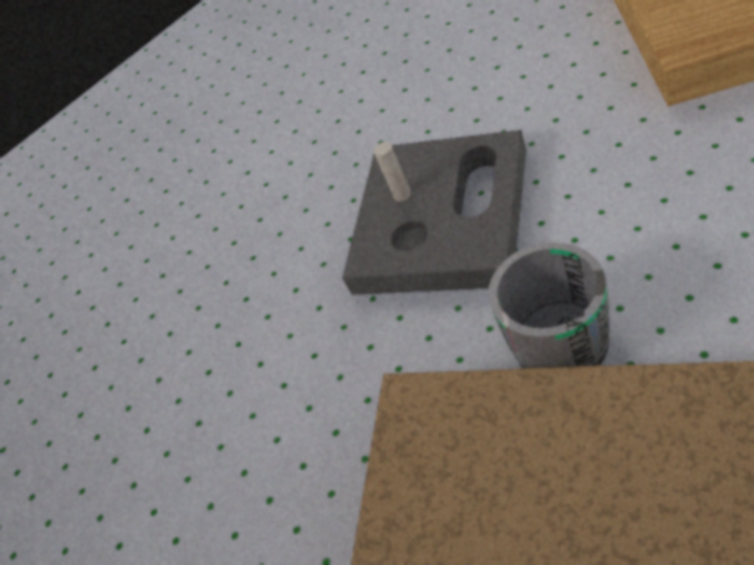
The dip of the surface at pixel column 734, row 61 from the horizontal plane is 90°.
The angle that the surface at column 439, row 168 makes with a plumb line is 90°.
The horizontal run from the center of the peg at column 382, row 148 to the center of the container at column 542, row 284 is 9 centimeters.
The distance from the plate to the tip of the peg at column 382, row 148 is 3 centimeters.
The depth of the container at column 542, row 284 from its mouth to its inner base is 3 centimeters.
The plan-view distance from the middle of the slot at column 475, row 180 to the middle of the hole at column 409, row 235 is 4 centimeters.
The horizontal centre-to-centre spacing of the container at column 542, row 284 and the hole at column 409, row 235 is 7 centimeters.
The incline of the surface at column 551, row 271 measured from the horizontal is 88°.
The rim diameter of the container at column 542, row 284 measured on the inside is 3 centimeters.
